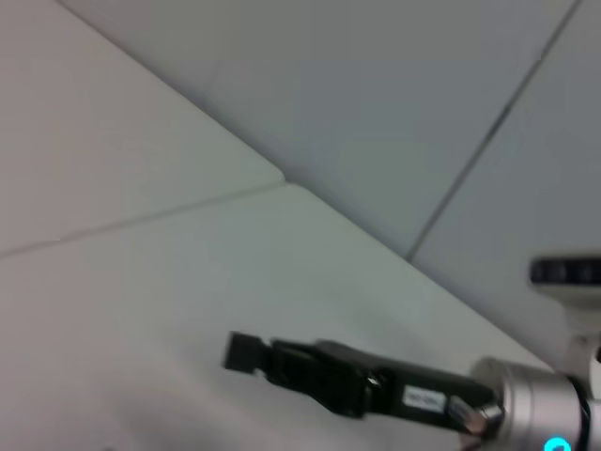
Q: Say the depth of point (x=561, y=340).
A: 650 mm
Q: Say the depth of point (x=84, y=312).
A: 409 mm
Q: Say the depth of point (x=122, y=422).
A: 350 mm
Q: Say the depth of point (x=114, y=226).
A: 508 mm
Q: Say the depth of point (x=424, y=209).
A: 696 mm
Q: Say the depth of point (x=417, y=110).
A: 673 mm
